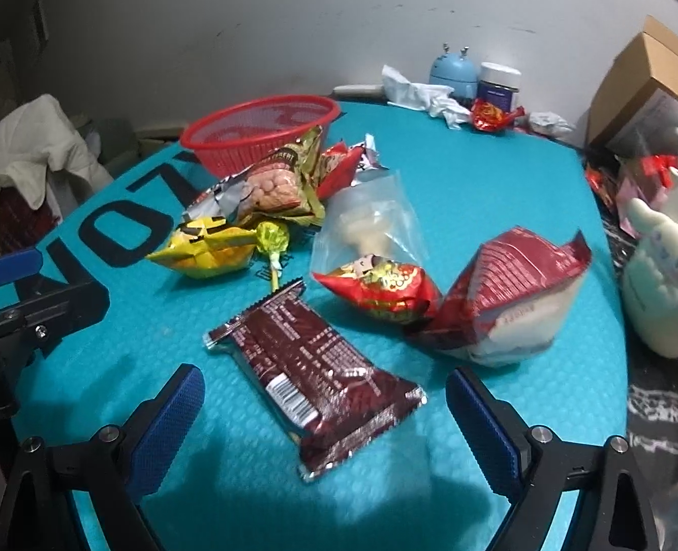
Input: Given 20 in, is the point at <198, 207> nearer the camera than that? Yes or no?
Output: yes
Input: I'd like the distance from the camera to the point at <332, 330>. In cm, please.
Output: about 15.2 cm
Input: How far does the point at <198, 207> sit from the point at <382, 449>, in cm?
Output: about 21.1 cm
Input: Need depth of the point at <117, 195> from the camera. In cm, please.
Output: about 32.9 cm
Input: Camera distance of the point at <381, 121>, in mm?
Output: about 413 mm
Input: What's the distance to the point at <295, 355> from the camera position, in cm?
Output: about 14.2 cm
